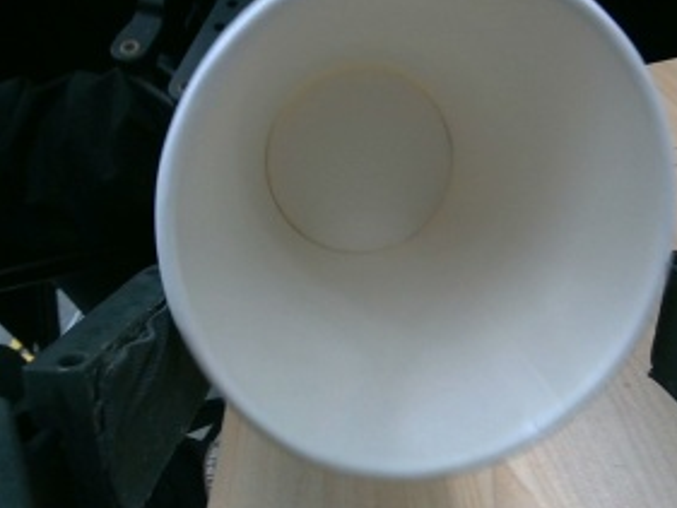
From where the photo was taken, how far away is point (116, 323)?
0.236 ft

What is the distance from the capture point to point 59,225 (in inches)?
15.00

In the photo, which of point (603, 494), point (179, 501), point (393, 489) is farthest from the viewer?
point (179, 501)

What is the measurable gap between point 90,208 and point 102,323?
0.323m

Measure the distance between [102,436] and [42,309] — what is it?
1.340 m

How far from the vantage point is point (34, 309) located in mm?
1227

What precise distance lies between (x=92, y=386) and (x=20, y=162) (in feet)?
1.170

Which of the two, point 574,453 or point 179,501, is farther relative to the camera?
point 179,501

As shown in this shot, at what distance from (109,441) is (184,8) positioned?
133mm

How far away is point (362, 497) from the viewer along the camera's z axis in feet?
0.710

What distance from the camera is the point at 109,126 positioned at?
32.6 centimetres

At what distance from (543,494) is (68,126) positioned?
33.8cm

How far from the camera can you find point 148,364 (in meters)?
0.072

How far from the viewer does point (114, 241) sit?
0.394 meters

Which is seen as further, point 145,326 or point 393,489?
point 393,489

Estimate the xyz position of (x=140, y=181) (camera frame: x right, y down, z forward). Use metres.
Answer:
(-0.121, -0.045, 0.335)

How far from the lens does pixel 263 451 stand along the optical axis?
244 millimetres

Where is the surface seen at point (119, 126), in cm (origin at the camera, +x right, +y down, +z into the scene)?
(-12.7, -7.5, 31.7)

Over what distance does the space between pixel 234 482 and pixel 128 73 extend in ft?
0.570

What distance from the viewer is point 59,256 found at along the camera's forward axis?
409 mm

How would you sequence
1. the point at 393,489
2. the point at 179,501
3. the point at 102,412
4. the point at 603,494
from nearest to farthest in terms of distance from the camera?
the point at 102,412
the point at 603,494
the point at 393,489
the point at 179,501

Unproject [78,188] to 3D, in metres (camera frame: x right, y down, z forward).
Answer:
(-0.167, -0.042, 0.354)
